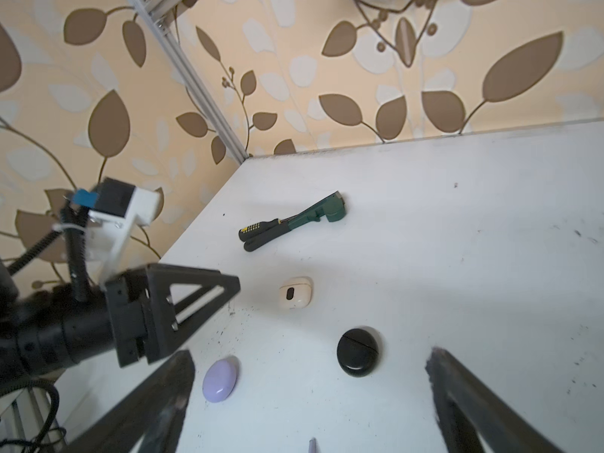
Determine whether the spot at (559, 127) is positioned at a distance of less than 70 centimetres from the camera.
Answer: yes
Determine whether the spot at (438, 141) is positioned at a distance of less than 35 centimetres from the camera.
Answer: no
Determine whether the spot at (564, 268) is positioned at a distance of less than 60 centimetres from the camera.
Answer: yes
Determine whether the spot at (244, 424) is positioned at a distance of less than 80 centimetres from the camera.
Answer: yes
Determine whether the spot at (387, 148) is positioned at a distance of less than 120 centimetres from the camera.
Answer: yes
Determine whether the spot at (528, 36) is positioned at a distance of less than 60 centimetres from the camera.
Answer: yes
